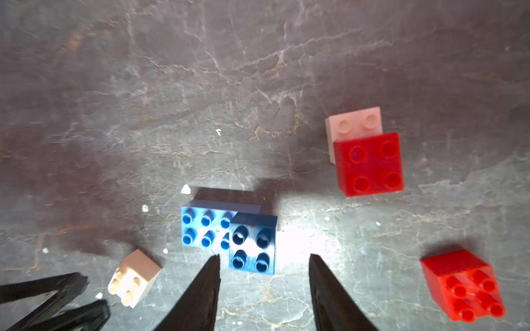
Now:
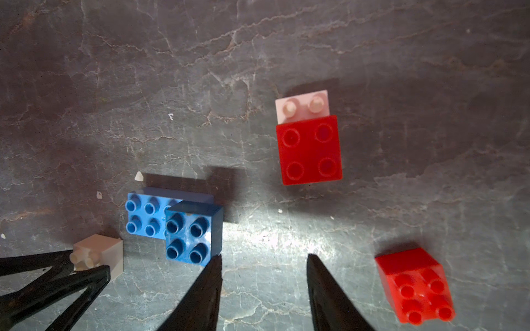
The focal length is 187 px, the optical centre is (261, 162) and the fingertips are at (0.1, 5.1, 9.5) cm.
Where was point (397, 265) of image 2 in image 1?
[446, 267]
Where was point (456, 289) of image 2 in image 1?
[500, 287]
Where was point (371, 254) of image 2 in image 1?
[416, 257]
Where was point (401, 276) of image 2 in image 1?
[453, 277]
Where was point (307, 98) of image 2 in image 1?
[361, 115]
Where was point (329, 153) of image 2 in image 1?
[394, 167]
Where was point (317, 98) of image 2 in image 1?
[370, 115]
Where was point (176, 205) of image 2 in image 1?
[235, 217]
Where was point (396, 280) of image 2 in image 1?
[447, 281]
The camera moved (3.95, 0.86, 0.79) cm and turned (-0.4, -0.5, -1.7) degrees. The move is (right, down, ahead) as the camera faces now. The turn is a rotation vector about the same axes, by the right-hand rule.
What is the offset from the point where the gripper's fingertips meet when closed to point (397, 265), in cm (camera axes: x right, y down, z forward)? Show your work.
In image 1: (446, 267)
Lens distortion: small
With the camera's turn undone = (446, 267) rotated by (0.4, 0.5, 1.7) degrees = (445, 272)
Shift in x = 445 − 397 = 48 px
Pixels from centre = 445 − 261 = 184 px
Depth = (focal length × move right − pixels from centre × move ahead) / shift = (187 × 3.95 − 184 × 0.79) / 48 = (738.65 − 145.36) / 48 = 593.29 / 48 = 12.4 cm
Right of the camera ≈ 9.1 cm
Down from the camera ≈ 6.4 cm
Offset = (right, down, depth) − fingertips = (9.1, 6.4, 12.4) − (0.1, 5.1, 9.5) = (9.0, 1.3, 2.9) cm
If I closed now, would that point be between the fingertips? no
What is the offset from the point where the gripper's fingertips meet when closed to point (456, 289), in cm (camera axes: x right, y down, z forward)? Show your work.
In image 1: (500, 287)
Lens distortion: small
With the camera's turn undone = (500, 287) rotated by (0.4, 0.5, 1.7) degrees = (499, 294)
Shift in x = 499 − 456 = 43 px
Pixels from centre = 499 − 261 = 238 px
Depth = (focal length × move right − pixels from centre × move ahead) / shift = (187 × 3.95 − 238 × 0.79) / 43 = (738.65 − 188.02) / 43 = 550.63 / 43 = 12.8 cm
Right of the camera ≈ 13.4 cm
Down from the camera ≈ 8.2 cm
Offset = (right, down, depth) − fingertips = (13.4, 8.2, 12.8) − (0.1, 5.1, 9.5) = (13.3, 3.1, 3.3) cm
If I closed now, would that point be between the fingertips? no
